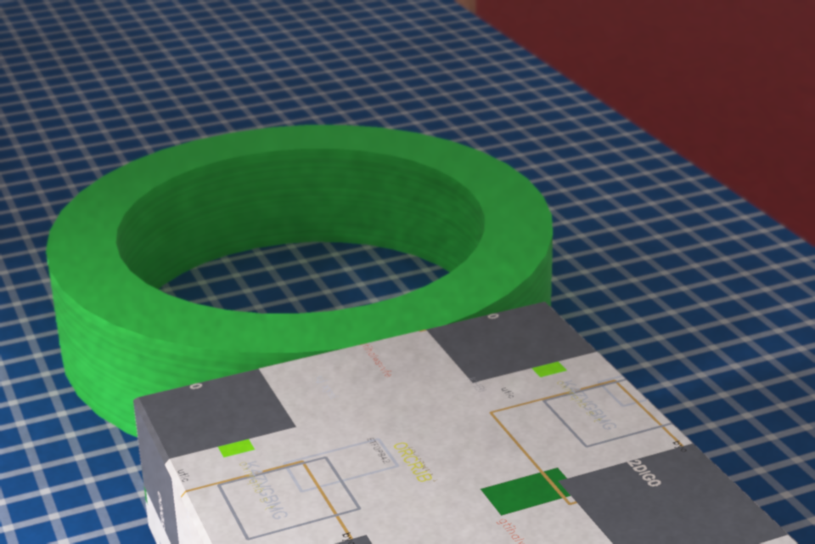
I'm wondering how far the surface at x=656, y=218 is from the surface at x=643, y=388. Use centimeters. About 8 centimeters
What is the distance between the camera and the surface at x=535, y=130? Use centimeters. About 42 centimeters
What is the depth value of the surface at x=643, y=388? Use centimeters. About 30 centimeters
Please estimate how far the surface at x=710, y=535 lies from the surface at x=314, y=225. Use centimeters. About 16 centimeters
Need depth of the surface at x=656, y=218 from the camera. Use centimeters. About 37 centimeters
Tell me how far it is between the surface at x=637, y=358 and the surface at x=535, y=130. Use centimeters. About 12 centimeters
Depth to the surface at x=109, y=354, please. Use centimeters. About 28 centimeters
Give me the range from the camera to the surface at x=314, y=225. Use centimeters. About 36 centimeters
